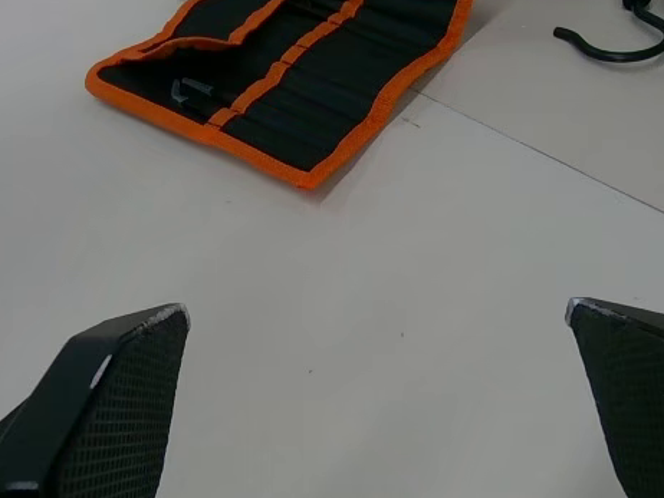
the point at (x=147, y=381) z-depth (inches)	3.1
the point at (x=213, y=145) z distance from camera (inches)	11.3
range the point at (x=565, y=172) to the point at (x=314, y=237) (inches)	4.9
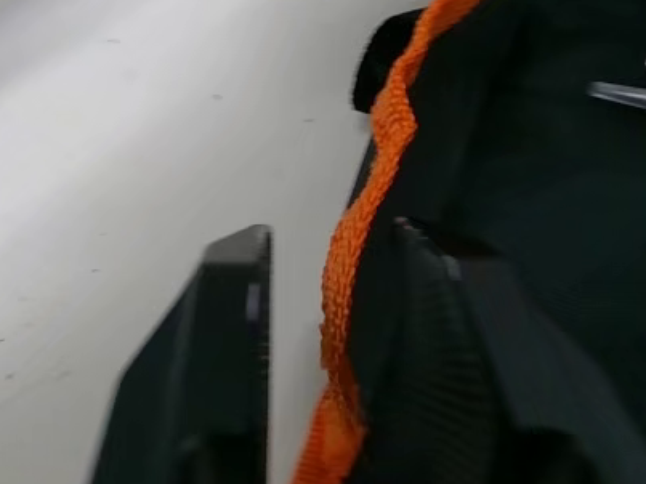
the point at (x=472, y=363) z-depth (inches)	2.7
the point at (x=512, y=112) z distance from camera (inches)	6.3
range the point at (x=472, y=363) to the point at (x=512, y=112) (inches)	4.3
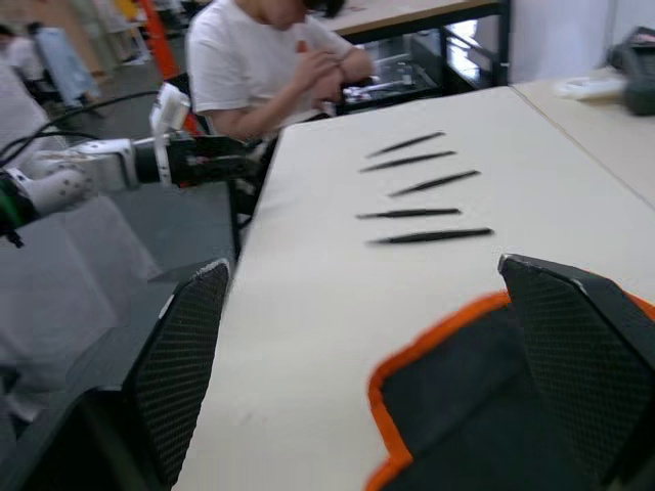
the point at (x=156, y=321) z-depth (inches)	2.6
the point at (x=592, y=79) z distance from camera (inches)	23.6
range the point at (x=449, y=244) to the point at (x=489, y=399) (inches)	6.4
